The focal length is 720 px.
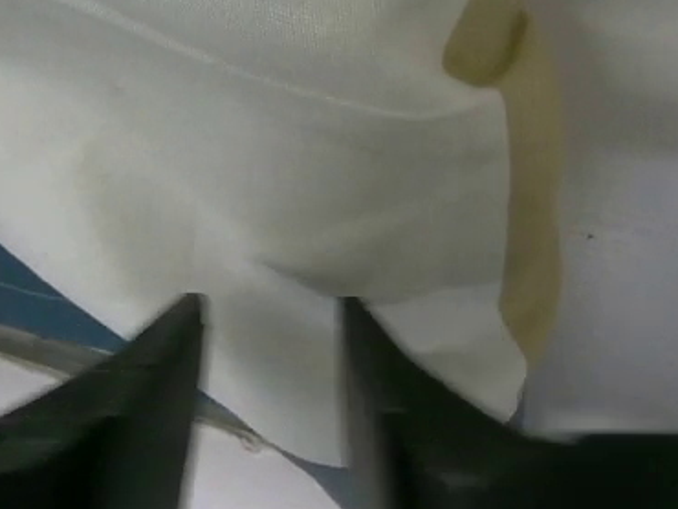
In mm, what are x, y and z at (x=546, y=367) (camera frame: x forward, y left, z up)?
(225, -63, -34)

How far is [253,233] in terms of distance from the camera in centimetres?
14.1

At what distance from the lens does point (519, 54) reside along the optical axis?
11.9 cm

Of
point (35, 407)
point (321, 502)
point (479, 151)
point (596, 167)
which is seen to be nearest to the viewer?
point (35, 407)

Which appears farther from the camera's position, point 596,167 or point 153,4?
point 596,167

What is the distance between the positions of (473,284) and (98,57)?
0.274 ft

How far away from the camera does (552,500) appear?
0.128 feet

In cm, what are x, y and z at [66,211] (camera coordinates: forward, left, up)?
(15.1, 5.8, 0.9)

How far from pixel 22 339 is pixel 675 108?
0.807 feet

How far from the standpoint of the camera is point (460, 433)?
80 mm

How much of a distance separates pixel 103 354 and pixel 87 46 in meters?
0.182

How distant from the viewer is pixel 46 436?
75mm

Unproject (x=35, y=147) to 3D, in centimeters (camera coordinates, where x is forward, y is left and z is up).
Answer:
(14.4, 6.3, 2.2)

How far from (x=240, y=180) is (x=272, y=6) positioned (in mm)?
41

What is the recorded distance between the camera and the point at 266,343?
16.1 cm

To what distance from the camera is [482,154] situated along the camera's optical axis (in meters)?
0.122

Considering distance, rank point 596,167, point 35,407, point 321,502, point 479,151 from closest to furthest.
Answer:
point 35,407 < point 479,151 < point 596,167 < point 321,502

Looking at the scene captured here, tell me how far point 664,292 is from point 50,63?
0.551ft

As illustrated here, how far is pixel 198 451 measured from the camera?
278mm

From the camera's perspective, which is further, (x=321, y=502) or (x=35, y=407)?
(x=321, y=502)

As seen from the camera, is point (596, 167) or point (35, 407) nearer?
point (35, 407)

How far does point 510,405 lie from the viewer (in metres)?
0.179

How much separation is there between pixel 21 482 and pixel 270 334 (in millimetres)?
104
